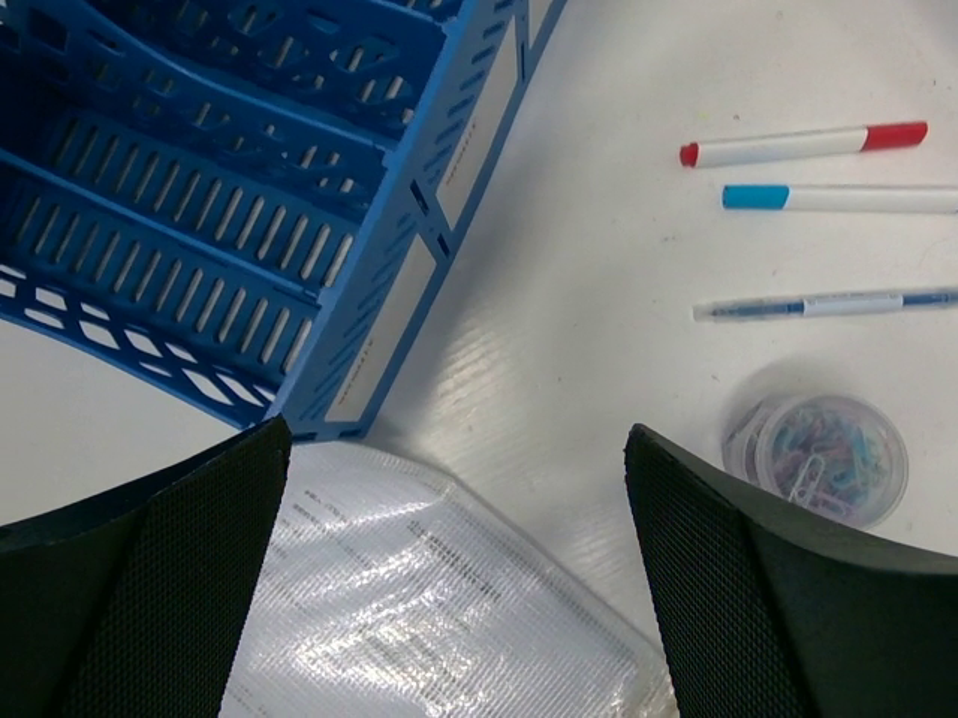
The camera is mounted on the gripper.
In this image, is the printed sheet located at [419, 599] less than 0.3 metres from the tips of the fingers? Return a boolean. true
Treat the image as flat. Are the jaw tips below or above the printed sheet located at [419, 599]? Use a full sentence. In the image, the jaw tips are above the printed sheet located at [419, 599].
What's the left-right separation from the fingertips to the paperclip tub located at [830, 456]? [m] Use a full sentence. I need to move sideways to line up with the paperclip tub located at [830, 456], and the move is 0.157 metres to the right.
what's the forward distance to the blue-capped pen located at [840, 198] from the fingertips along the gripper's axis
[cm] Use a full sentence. The blue-capped pen located at [840, 198] lies ahead of the gripper tips, along the gripper axis, by 17.9 centimetres.
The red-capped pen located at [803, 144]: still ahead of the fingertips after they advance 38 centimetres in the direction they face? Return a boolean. false
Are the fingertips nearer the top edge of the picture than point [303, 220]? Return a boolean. False.
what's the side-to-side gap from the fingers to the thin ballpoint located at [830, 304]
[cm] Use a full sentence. With respect to the gripper tips, the lateral displacement of the thin ballpoint located at [830, 304] is 18.3 centimetres to the right.
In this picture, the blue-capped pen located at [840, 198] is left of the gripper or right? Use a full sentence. The lateral correction needed for the blue-capped pen located at [840, 198] is to the right.
